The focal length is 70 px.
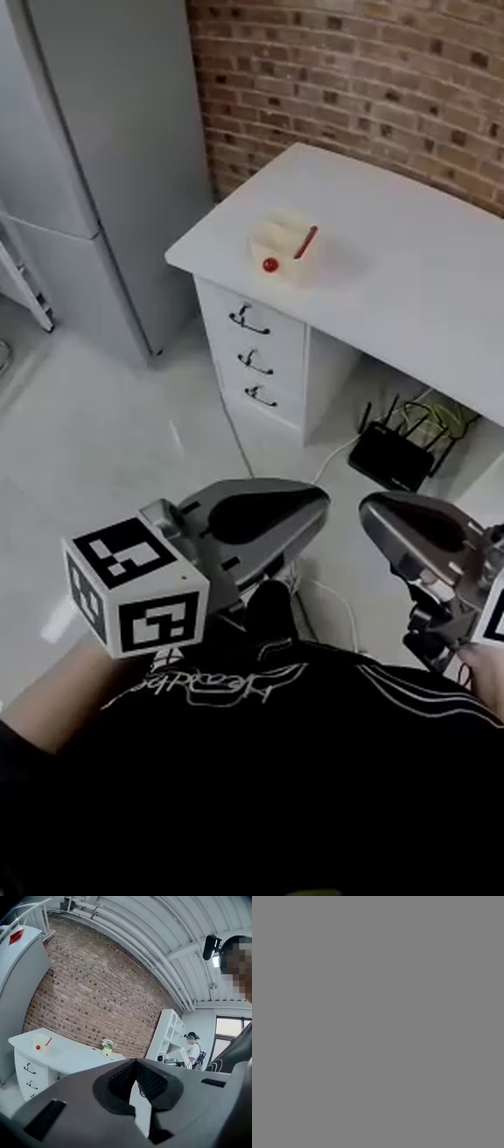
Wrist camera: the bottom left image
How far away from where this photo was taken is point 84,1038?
3.194 feet

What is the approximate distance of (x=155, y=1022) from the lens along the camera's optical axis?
156.7 cm

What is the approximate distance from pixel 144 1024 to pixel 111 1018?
67.6cm

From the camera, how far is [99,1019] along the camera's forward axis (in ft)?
3.439

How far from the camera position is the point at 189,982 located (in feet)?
4.793

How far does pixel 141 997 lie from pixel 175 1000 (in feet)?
4.709

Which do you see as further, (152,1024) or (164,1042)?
(152,1024)

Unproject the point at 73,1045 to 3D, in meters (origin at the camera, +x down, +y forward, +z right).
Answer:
(0.262, 0.779, -0.617)

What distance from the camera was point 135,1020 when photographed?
132.1 cm

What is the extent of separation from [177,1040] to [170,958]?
1883mm

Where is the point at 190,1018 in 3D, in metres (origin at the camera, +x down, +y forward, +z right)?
(-0.130, 2.005, 2.211)

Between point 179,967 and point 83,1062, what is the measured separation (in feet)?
7.924

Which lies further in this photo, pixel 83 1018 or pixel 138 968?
pixel 138 968

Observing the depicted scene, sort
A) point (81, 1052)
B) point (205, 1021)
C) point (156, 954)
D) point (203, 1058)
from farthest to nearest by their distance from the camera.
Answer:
point (205, 1021) > point (156, 954) > point (203, 1058) > point (81, 1052)

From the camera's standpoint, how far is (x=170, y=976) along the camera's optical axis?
132.6cm

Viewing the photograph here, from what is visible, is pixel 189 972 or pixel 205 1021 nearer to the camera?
pixel 189 972

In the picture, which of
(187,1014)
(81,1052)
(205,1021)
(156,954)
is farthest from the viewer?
(187,1014)

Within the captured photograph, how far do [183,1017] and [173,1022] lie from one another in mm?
1298

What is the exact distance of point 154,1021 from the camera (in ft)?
5.108

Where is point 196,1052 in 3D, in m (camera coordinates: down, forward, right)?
(0.546, 0.885, 1.184)

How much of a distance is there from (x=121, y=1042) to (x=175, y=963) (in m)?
2.093

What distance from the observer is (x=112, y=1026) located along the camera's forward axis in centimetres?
113.8

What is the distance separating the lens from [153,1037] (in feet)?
4.799
